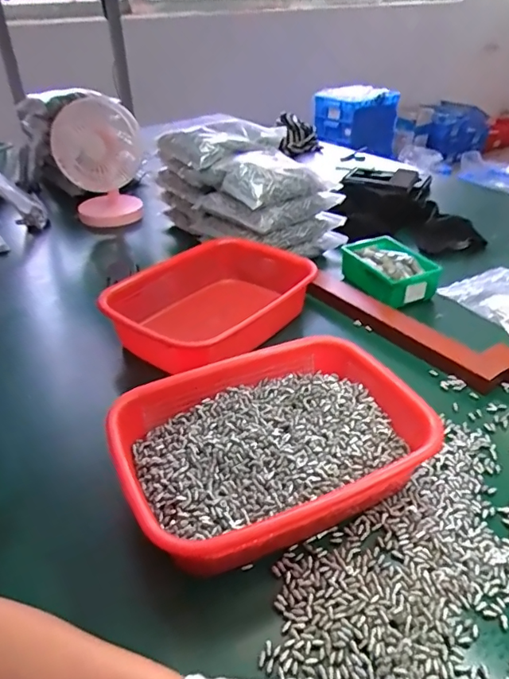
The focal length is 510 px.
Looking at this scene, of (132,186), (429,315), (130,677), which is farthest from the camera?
(132,186)

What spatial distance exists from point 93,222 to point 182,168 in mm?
275

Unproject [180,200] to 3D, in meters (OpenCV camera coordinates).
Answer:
(-0.140, -0.264, 0.959)

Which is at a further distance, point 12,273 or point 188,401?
point 12,273

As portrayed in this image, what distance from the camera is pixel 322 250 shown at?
3.077 feet

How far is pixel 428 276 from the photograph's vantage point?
76.1cm

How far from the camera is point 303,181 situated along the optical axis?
85.9cm

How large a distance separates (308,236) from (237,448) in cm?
51.7

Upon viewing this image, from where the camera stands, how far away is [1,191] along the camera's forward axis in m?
1.00

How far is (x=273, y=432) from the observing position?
508 millimetres

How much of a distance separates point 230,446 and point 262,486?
5.1cm

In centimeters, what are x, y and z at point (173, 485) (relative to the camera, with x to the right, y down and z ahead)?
(-7.1, 12.9, 44.5)

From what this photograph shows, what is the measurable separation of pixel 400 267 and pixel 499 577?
0.50 m

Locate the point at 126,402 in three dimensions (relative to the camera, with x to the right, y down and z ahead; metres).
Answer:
(-0.127, 0.063, 0.500)

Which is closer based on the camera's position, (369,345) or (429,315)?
(369,345)

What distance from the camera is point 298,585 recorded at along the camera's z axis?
1.355 feet

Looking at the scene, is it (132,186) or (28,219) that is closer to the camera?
(28,219)

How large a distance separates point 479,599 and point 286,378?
276 millimetres

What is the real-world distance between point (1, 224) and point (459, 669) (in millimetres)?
1042

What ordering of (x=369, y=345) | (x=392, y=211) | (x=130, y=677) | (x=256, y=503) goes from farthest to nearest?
1. (x=392, y=211)
2. (x=369, y=345)
3. (x=256, y=503)
4. (x=130, y=677)

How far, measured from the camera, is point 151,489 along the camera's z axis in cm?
44.9

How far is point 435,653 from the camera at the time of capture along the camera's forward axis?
1.210 ft

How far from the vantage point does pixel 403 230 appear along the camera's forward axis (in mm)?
1022
